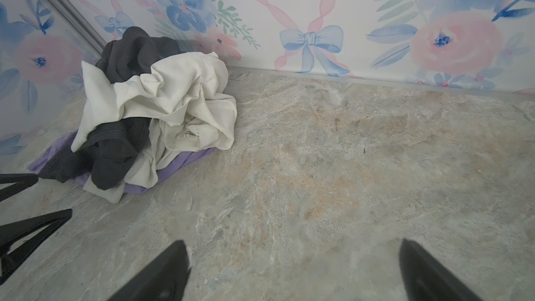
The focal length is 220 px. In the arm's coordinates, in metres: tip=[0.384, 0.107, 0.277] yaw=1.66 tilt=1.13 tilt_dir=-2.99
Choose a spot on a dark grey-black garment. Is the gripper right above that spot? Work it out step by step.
Dark grey-black garment: pixel (106, 155)
Going straight down, the gripper lands at: (320, 291)
Offset right in the picture: about -0.342 m
Offset up in the picture: about 0.177 m
Picture right, in the arm's axes = (cos(yaw), sin(yaw)) = (cos(1.66), sin(1.66)) = (-0.089, 0.996)
Picture up, in the arm's axes = (-sin(yaw), cos(yaw)) = (-0.996, -0.089)
Move = offset right * picture right + offset up * picture up = -0.342 * (-0.089, 0.996) + 0.177 * (-0.996, -0.089) = (-0.146, -0.356) m
Target = tip + move = (0.384, 0.107) + (-0.146, -0.356) = (0.238, -0.249) m
Distance to move = sqrt((-0.146)^2 + (-0.356)^2) = 0.385 m
Lined up (within 0.02 m)? 0.385 >= 0.02, so no
